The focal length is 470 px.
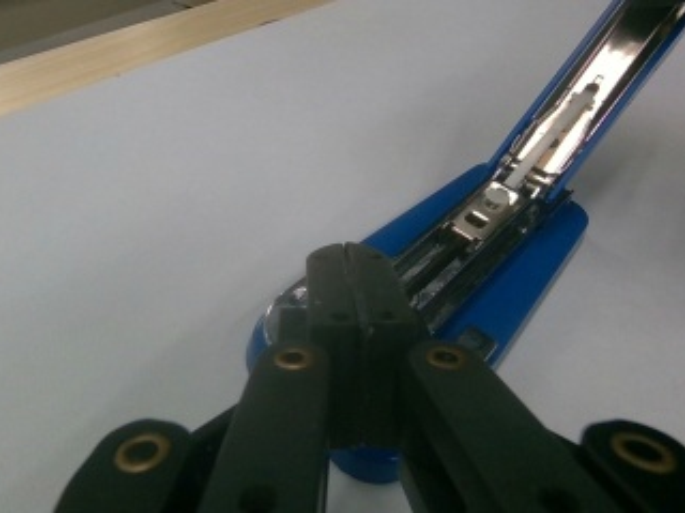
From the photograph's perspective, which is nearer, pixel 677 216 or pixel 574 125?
pixel 574 125

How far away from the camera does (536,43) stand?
312 mm

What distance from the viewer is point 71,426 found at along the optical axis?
0.376 feet

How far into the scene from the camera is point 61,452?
11.0 cm

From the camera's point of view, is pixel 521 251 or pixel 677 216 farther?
pixel 677 216

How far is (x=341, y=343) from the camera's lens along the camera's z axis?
81 millimetres

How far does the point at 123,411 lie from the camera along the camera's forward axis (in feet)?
0.39

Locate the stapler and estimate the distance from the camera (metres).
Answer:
(486, 257), 0.139 metres

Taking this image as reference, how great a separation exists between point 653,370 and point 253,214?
0.460 feet

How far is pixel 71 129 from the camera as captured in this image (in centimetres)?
19.9

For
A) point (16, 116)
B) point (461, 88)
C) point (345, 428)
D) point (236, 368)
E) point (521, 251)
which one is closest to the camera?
point (345, 428)

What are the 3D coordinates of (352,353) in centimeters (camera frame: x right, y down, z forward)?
(0.1, 1.7, 8.1)

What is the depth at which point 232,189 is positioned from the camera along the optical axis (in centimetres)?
18.4

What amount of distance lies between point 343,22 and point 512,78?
0.12 meters

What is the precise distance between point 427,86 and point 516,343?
163 mm

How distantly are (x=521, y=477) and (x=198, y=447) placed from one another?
0.129 feet

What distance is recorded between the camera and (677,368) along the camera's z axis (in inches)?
5.96

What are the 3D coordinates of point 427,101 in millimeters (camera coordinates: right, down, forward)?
(43, -81, 248)
